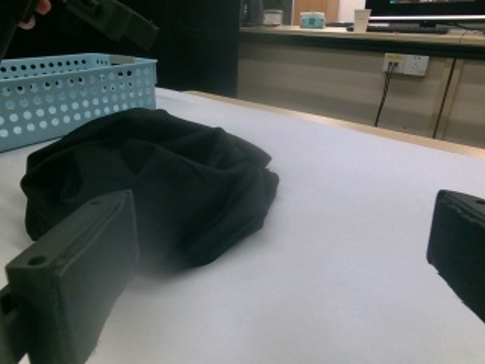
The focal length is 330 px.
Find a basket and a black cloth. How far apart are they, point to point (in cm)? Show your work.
Basket: at (12, 105), depth ≈ 38.6 cm
Black cloth: at (196, 175), depth ≈ 23.1 cm
Difference in the image plane ≈ 25.8 cm
Depth difference = 38.6 - 23.1 = 15.5 cm
Distance = √(difference in the image plane² + depth difference²) = √(25.8² + 15.5²) = 30.1 cm
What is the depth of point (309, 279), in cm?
21.5
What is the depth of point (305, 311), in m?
0.192
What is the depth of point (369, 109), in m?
1.512
